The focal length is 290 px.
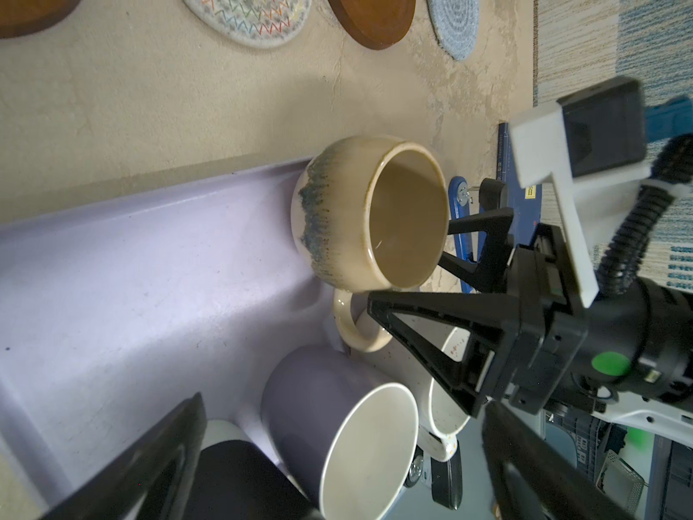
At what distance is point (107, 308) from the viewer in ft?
0.511

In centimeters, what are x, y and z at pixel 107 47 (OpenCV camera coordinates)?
(-12.0, -10.0, 14.3)

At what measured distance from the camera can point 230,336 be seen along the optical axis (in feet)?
0.658

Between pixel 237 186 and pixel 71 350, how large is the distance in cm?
12.0

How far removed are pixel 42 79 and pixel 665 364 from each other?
1.054 ft

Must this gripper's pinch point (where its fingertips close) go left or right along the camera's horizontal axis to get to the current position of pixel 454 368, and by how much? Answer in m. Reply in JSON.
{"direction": "right", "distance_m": 0.064}

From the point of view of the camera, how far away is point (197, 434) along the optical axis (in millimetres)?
90

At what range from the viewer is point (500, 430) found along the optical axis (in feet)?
0.292

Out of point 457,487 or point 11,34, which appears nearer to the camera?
point 11,34

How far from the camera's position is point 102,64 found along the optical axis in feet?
0.467

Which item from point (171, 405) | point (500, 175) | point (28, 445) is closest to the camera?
point (28, 445)

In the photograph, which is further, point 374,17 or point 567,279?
point 374,17

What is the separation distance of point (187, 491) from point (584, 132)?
191 mm

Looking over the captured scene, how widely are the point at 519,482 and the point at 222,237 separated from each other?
0.182 meters

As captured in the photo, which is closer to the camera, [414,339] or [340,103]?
[414,339]

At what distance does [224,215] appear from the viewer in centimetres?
18.8

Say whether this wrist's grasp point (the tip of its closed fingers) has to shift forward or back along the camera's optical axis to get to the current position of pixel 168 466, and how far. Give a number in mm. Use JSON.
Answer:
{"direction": "back", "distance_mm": 20}

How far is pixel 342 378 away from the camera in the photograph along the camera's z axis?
0.191m

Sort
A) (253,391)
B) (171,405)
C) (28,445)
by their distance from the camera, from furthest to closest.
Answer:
(253,391), (171,405), (28,445)

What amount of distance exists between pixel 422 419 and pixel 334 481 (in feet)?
0.232

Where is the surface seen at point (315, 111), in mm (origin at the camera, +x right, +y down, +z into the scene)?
(-24, -108, 223)

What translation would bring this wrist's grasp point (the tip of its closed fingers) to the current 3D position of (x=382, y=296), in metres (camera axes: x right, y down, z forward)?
(0.022, -0.028, 0.081)

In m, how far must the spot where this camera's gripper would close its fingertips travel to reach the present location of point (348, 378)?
0.096

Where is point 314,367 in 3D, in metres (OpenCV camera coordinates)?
(-0.023, 0.071, 0.208)

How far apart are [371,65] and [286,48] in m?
0.085

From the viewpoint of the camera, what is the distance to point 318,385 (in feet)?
0.631

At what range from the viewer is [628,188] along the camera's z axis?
0.424 feet
